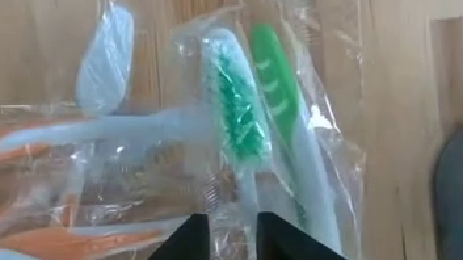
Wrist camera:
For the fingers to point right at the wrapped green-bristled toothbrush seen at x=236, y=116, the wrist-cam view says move up.
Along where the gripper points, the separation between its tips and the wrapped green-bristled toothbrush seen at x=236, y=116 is 3 centimetres.
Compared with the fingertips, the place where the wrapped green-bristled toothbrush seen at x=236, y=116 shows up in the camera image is higher.
